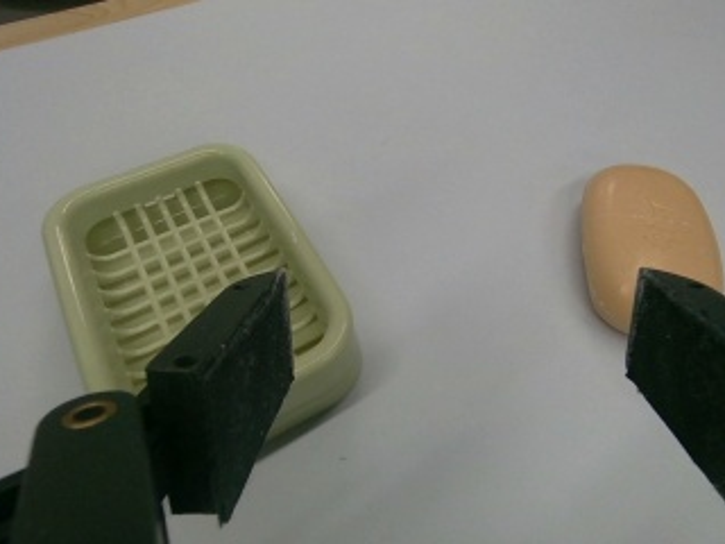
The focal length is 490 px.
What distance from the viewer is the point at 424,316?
0.670ft

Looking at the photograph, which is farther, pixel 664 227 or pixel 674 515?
pixel 664 227

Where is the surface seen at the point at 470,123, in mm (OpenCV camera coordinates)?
(61, -84, 274)

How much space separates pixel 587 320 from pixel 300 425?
0.405 ft

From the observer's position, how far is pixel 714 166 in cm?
24.8

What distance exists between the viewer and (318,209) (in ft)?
0.791

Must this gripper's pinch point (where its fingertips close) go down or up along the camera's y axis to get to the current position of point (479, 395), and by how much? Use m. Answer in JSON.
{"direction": "down", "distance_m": 0.039}

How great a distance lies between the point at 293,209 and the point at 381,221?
0.142 ft

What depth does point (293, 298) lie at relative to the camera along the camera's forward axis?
0.193 m

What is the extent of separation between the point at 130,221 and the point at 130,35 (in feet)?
0.602

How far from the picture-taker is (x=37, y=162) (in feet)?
0.877

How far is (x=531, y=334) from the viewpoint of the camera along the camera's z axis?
0.646ft

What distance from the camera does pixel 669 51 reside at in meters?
0.312

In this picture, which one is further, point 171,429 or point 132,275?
point 132,275

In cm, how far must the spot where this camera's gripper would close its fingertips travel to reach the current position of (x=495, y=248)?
12.0

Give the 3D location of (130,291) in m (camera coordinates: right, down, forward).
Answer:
(-0.088, 0.007, 0.197)

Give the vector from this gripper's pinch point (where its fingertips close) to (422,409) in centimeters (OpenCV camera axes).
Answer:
(0.2, 4.3, 7.0)

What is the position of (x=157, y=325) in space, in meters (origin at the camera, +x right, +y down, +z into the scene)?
(-0.075, 0.020, 0.189)

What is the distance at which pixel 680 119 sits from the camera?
271 millimetres

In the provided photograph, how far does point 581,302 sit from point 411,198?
0.094 m

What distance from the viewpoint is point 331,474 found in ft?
0.560

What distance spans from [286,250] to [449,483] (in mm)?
104

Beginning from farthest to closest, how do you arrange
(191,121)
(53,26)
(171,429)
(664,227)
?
1. (53,26)
2. (191,121)
3. (664,227)
4. (171,429)

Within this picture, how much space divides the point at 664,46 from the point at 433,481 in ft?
1.069

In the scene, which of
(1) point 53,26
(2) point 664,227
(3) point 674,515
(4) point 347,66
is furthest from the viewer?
(1) point 53,26

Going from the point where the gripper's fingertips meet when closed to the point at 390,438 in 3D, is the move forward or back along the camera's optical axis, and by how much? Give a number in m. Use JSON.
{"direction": "forward", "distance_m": 0.064}

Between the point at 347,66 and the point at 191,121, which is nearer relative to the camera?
the point at 191,121
